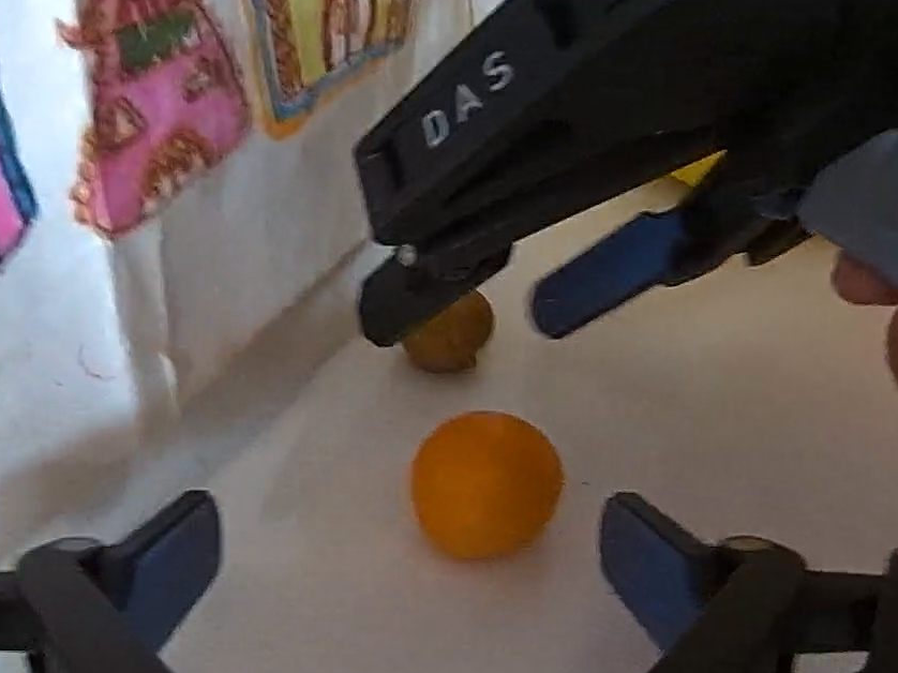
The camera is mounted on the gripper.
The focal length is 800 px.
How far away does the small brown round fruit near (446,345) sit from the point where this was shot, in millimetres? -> 225 millimetres
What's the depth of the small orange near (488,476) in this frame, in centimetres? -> 16.6 centimetres
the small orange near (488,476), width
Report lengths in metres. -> 0.034 metres
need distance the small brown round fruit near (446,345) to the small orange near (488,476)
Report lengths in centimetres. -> 6.4 centimetres
